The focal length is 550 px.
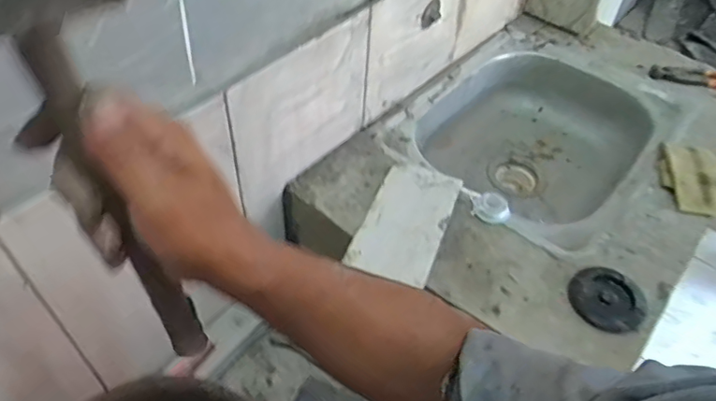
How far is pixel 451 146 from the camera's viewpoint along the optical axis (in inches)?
43.91

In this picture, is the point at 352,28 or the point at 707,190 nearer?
the point at 352,28

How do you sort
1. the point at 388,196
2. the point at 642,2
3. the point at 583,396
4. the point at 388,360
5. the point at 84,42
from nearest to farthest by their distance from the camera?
the point at 583,396
the point at 388,360
the point at 84,42
the point at 388,196
the point at 642,2

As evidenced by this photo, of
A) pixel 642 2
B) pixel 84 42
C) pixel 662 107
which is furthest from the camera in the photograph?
pixel 642 2

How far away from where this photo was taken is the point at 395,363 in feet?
1.193

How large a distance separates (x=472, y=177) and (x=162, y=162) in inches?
36.69

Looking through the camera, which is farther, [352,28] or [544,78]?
[544,78]

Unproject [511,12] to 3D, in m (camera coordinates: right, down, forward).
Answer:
(0.308, -0.377, 1.098)

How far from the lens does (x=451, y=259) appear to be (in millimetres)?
711

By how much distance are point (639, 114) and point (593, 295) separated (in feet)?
1.634

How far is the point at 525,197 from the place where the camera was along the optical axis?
0.996 m

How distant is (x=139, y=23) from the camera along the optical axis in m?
0.481

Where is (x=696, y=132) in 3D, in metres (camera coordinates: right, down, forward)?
(0.576, -0.116, 0.930)

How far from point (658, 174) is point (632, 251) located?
0.177 m

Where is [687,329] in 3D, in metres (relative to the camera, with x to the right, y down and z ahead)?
(1.025, 0.402, 1.703)

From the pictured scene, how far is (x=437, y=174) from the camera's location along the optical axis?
0.809m

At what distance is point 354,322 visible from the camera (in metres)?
0.349

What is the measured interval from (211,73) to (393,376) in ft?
1.221

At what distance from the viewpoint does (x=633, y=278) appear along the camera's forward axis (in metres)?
0.714

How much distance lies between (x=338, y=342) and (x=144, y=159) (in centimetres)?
16.8

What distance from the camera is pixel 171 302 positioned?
36.0 cm

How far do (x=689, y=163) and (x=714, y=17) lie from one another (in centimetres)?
131.8
